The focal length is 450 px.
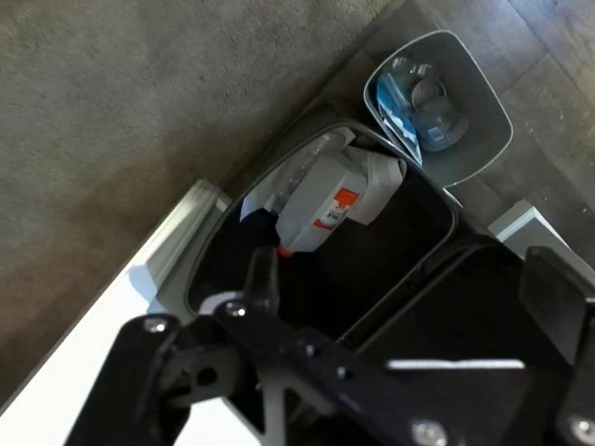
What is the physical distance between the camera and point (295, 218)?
97.1cm

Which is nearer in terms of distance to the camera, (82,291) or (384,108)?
(384,108)

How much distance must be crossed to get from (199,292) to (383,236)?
0.325 metres

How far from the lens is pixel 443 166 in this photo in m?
0.967

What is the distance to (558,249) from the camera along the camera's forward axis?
998mm

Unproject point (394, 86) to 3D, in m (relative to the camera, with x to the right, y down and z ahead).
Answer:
(0.226, -0.318, 1.048)

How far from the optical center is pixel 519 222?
1.178 m

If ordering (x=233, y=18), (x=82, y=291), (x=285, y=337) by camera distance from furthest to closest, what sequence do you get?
1. (x=82, y=291)
2. (x=233, y=18)
3. (x=285, y=337)

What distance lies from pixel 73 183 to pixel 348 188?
0.747m

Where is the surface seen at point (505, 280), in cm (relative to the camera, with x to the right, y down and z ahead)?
(25.8, 7.1, 55.3)

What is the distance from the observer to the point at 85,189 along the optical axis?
1223 mm

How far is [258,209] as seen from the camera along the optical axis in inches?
42.48

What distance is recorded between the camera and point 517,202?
1.226 m

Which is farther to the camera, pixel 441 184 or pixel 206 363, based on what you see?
pixel 441 184

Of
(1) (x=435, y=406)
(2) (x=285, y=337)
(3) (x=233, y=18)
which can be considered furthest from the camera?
(3) (x=233, y=18)

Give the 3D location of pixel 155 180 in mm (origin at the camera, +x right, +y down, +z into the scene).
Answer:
(-371, -111, 1209)

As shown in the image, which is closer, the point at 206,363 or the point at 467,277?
the point at 206,363

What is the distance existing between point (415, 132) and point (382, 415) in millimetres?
1027

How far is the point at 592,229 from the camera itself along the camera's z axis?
1.253 meters

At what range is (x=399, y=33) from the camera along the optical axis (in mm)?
1057

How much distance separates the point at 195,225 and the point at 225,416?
1.344 ft

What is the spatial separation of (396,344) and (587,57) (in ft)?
2.961

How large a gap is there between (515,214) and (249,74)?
783 millimetres
